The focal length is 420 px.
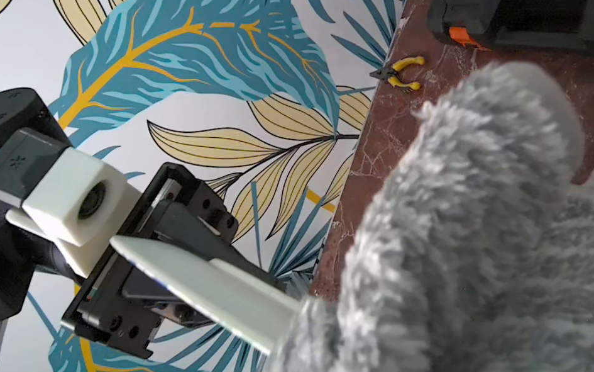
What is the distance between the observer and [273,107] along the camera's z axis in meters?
0.78

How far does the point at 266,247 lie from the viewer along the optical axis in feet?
2.84

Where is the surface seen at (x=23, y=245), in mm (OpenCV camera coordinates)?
(-183, 34, 341)

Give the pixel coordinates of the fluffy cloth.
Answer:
(487, 270)

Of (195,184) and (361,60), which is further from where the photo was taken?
(361,60)

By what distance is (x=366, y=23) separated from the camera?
78.5cm

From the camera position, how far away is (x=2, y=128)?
278 mm

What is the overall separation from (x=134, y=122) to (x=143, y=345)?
1.576ft

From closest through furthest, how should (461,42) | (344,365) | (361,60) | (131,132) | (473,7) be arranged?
(344,365) < (473,7) < (461,42) < (131,132) < (361,60)

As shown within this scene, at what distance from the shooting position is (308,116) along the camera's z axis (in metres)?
0.81

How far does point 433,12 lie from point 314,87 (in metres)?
0.31

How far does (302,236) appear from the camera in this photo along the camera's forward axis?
2.907 feet

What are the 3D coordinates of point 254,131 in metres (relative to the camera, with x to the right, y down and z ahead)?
(-0.070, -0.095, 0.780)

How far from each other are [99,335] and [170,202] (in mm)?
75

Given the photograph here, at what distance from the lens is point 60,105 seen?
0.67 m

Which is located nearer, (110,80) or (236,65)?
(110,80)

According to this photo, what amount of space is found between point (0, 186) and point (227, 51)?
55.2 centimetres

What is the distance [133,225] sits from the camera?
0.934ft
